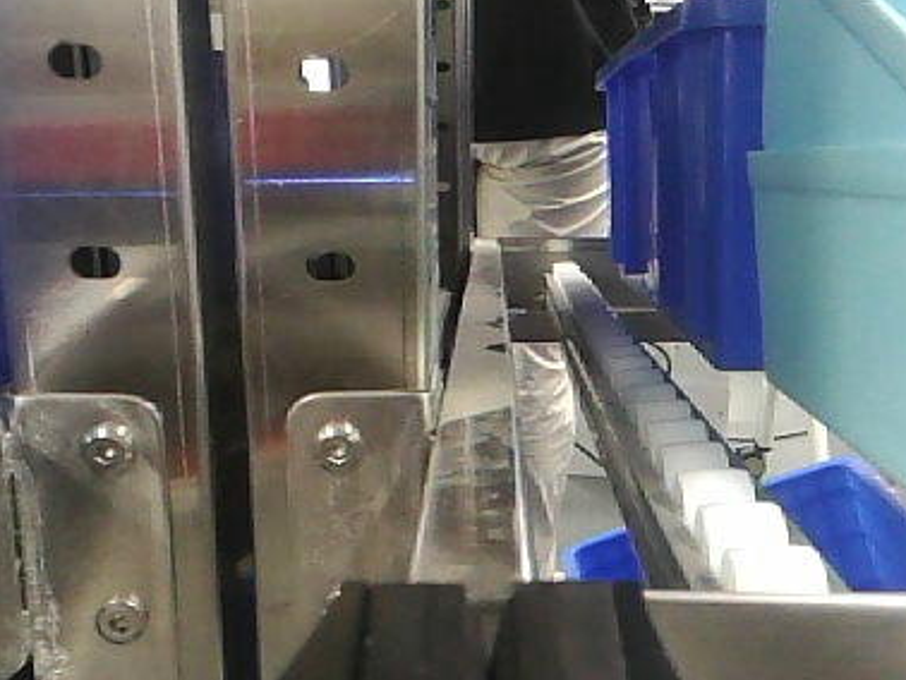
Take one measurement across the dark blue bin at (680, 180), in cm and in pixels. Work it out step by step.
True span ≈ 15.2 cm
Edge pixels: (679, 323), (683, 3)
Span in the image = √((683 − 679)² + (323 − 3)²) = 320 px
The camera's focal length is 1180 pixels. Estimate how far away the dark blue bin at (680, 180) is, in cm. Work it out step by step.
Depth = focal length × true span ÷ span in the image = 1180 × 15.2 ÷ 320 = 56.0 cm
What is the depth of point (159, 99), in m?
0.28
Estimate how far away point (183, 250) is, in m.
0.29
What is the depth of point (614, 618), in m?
0.10
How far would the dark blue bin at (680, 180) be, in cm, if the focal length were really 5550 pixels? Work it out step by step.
Depth = focal length × true span ÷ span in the image = 5550 × 15.2 ÷ 320 = 263.6 cm
